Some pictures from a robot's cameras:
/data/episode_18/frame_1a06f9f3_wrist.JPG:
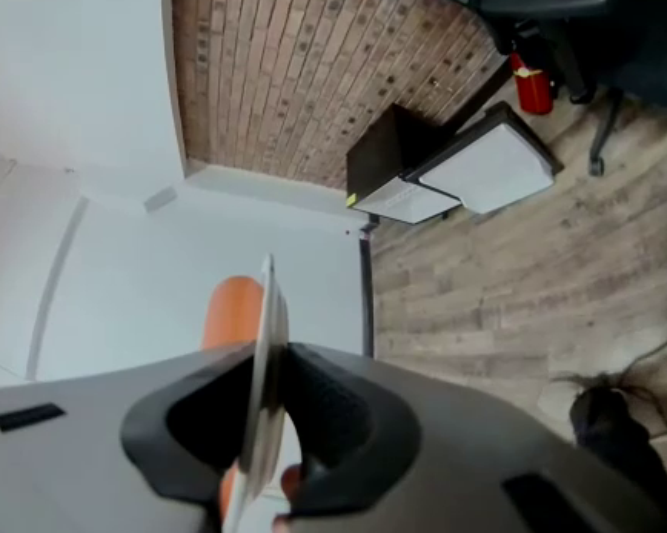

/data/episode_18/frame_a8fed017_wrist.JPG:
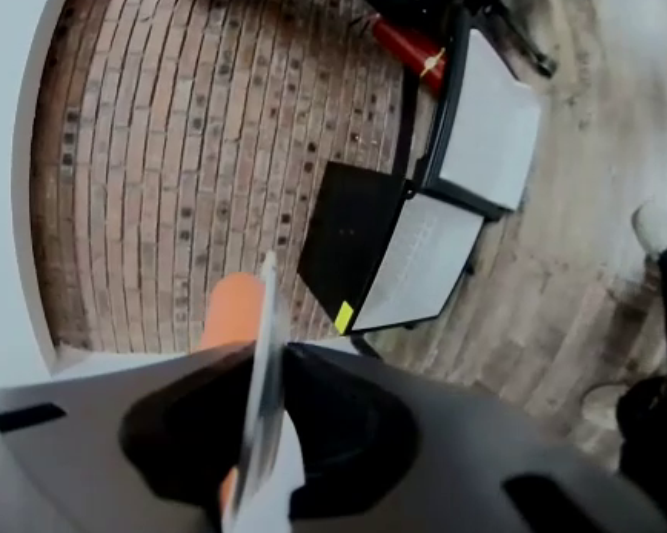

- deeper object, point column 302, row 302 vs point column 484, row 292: point column 302, row 302
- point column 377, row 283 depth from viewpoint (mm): 584
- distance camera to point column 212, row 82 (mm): 505
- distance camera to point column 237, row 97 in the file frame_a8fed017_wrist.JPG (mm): 564
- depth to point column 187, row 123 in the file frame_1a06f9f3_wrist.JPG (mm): 938
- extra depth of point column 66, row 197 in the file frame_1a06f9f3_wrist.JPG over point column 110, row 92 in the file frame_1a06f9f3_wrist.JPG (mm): 325
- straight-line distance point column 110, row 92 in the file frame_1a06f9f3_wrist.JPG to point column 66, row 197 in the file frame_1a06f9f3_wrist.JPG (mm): 914
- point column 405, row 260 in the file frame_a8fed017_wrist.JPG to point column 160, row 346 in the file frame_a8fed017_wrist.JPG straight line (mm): 913
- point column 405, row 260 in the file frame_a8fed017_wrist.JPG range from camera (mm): 601
